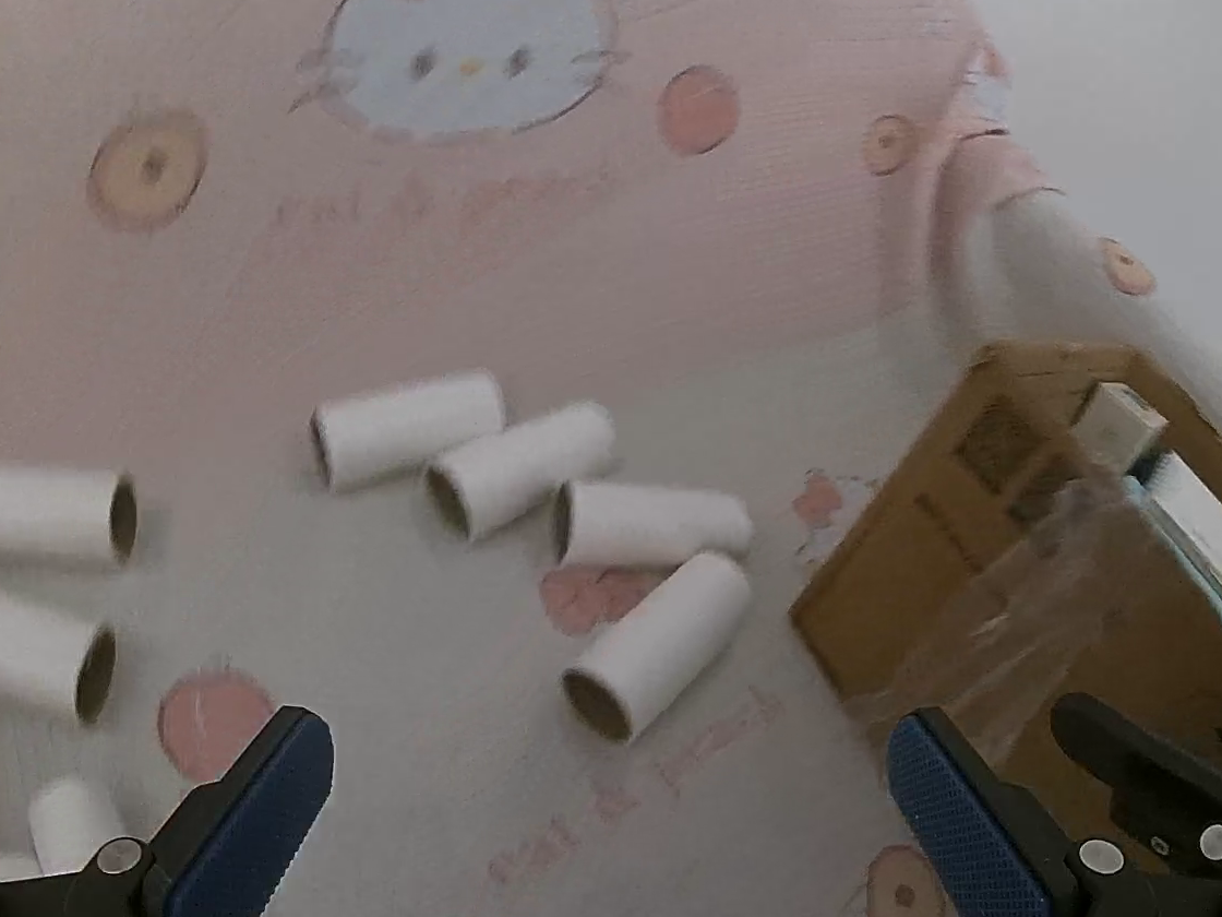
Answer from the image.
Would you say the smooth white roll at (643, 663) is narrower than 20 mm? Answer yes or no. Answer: no
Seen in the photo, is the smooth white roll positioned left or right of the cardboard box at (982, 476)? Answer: left
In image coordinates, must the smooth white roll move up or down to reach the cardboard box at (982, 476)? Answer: up
